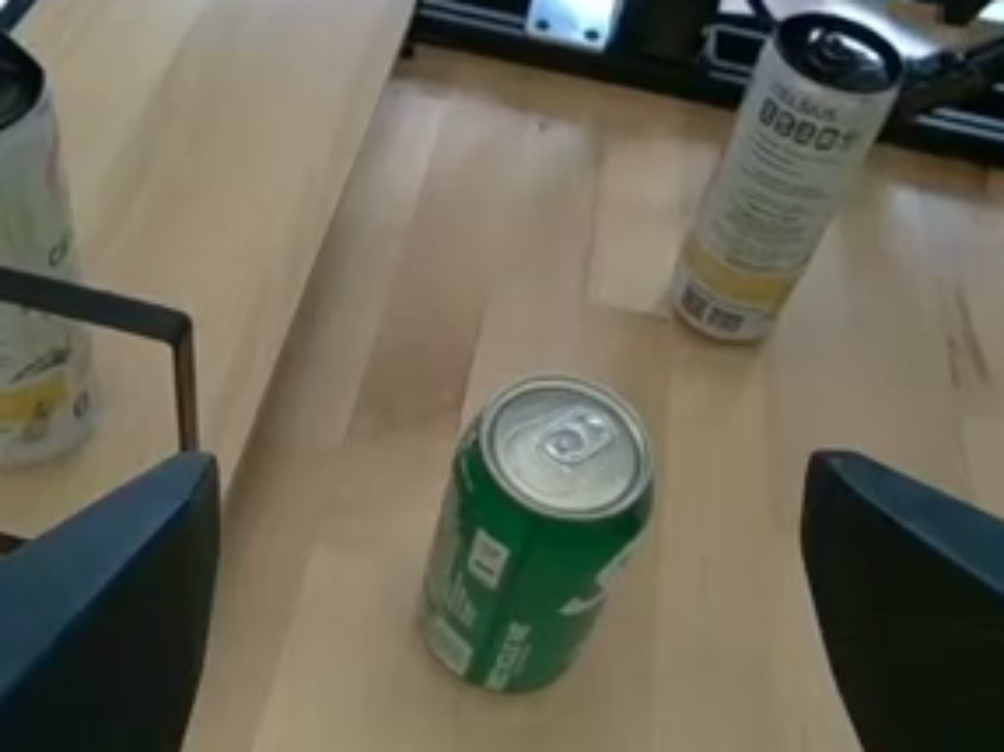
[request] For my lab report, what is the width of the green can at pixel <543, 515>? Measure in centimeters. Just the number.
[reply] 6.2
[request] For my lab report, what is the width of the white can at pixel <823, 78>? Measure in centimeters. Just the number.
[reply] 5.1
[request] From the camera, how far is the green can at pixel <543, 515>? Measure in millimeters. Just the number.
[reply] 337
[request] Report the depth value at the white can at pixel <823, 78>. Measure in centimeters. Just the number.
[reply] 43.6
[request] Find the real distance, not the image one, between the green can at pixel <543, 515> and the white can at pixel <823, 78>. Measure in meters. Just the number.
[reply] 0.217
